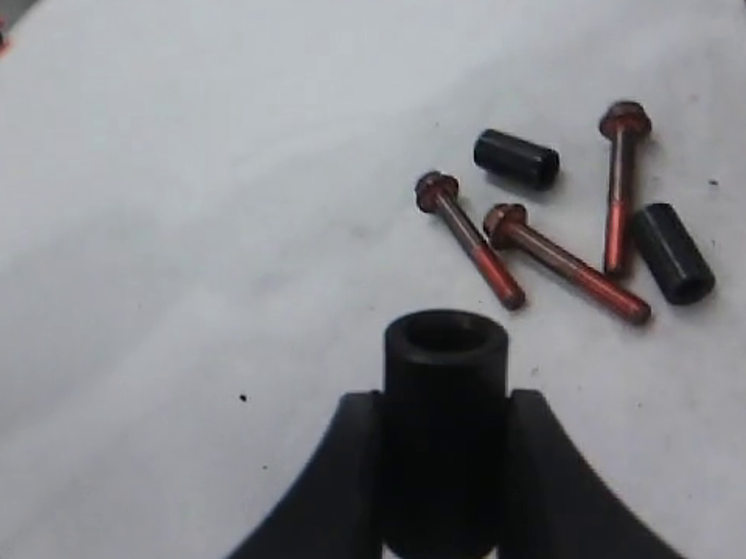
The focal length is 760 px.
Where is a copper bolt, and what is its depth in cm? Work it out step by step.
Position in the image: (507, 222)
Opposite edges: (487, 215), (649, 304)
Size in the image = sqrt((649 - 487)^2 + (304 - 215)^2) = 185 px
Real size ≈ 7.3 cm
Depth = focal length * real size / size in the image = 760 * 7.3 / 185 = 30.0 cm
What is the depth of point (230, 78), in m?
0.450
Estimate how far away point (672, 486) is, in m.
0.240
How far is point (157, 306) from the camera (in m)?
0.375
